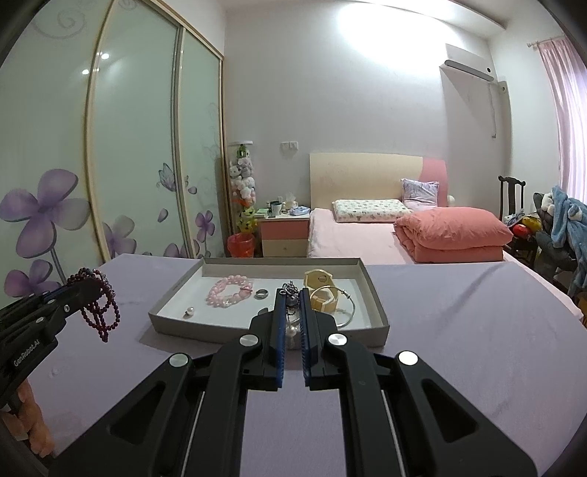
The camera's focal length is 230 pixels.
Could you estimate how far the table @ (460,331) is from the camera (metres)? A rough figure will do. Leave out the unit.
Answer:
0.24
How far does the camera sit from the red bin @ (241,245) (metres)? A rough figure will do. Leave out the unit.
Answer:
2.03
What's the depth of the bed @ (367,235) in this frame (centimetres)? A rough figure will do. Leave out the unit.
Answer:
154
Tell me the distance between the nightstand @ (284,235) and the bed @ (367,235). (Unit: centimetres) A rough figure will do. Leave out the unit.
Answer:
81
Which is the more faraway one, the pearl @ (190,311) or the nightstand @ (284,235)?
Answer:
nightstand
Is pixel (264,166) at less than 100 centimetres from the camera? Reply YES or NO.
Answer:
NO.
